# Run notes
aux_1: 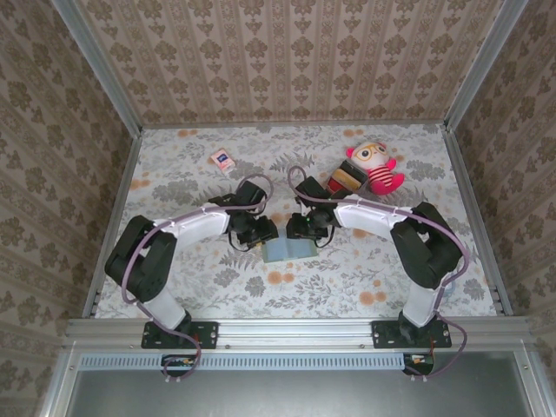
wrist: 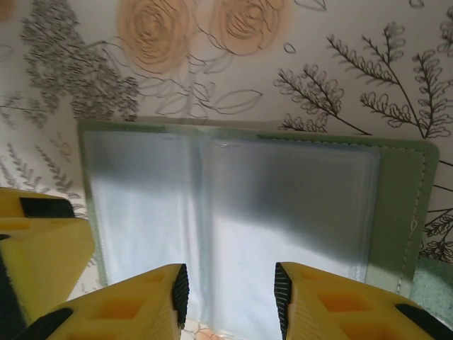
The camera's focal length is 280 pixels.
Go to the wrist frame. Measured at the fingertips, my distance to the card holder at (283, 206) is 3.2cm.
